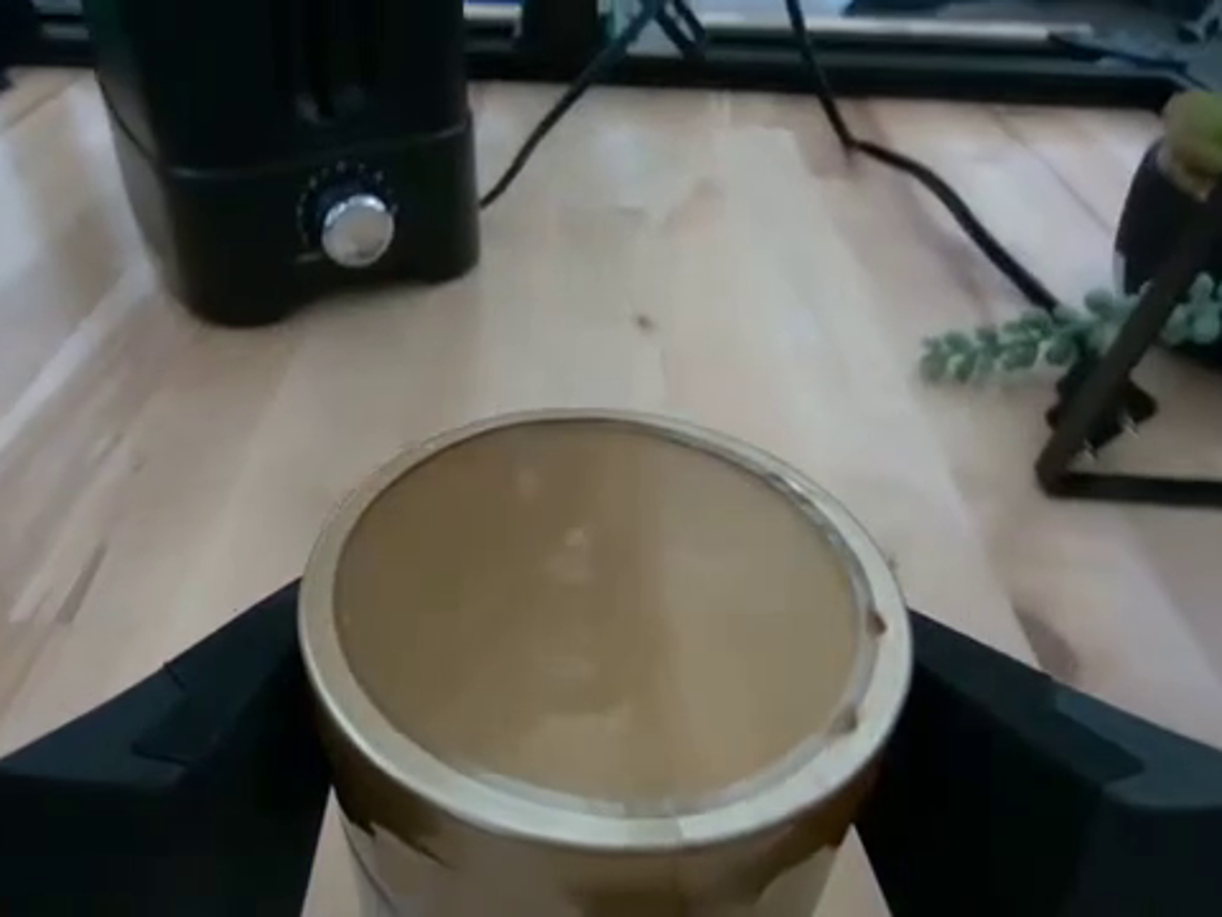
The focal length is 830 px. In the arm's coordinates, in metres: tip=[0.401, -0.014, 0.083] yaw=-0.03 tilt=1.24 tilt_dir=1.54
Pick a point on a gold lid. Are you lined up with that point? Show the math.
Gold lid: at (591, 612)
Spot straight below the gripper: (585, 603)
Error right in the picture ≈ 0.000 m
Error up in the picture ≈ -0.001 m
Picture right, in the arm's axes = (cos(yaw), sin(yaw)) = (cos(-0.03), sin(-0.03)) = (1.000, -0.030)
Picture up, in the arm's axes = (-sin(yaw), cos(yaw)) = (0.030, 1.000)
Move = error right · picture right + error up · picture up = 0.000 · (1.000, -0.030) + (-0.001) · (0.030, 1.000) = (0.000, -0.001) m
New position = tip + move = (0.401, -0.014) + (0.000, -0.001) = (0.401, -0.015) m
Length of the move = √(0.000² + (-0.001)²) = 0.001 m
Lined up (within 0.02 m)? 0.001 < 0.02, so yes
